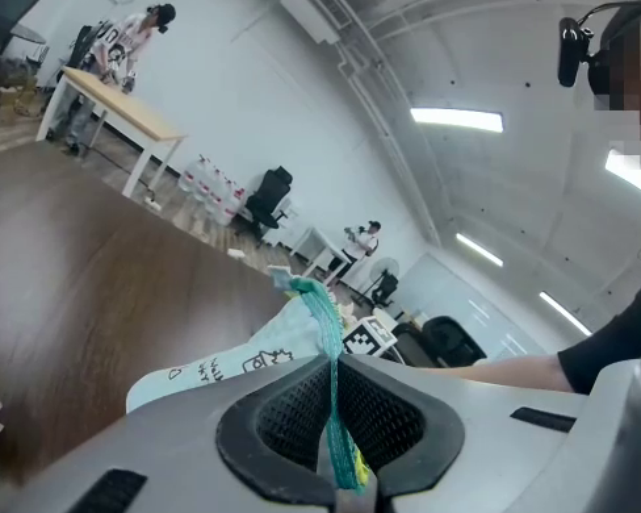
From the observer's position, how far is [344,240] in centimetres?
438.9

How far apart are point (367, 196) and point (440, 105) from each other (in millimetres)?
2198

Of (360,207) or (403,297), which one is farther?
(403,297)

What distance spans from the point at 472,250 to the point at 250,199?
5.701 m

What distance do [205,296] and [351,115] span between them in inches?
146.31

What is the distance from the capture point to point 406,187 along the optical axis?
4182mm

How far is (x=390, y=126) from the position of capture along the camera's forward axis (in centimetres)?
318.4

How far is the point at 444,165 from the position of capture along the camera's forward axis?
3770mm

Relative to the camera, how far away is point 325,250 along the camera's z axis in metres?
3.344

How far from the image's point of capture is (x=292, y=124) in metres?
2.784

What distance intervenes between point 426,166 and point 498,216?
6.561ft

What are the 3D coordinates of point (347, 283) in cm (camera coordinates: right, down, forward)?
(70.8, 71.2, 516.8)

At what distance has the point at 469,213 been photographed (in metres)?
4.387

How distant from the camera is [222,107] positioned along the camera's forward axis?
7.503 feet

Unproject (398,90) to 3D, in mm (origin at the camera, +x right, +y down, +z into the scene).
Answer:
(1223, -2684, 2517)

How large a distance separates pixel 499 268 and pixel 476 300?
3.645 feet

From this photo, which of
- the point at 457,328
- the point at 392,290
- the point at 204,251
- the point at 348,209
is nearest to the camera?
the point at 204,251

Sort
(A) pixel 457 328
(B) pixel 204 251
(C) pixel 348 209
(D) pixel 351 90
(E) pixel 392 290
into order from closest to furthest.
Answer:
1. (B) pixel 204 251
2. (A) pixel 457 328
3. (D) pixel 351 90
4. (C) pixel 348 209
5. (E) pixel 392 290

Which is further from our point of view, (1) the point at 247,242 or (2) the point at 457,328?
(1) the point at 247,242

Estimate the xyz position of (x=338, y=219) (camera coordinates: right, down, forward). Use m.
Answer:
(0.364, -0.775, 4.047)

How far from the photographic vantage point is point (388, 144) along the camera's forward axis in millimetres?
3160

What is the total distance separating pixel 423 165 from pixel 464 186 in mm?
1076

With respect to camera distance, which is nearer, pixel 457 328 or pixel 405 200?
pixel 457 328
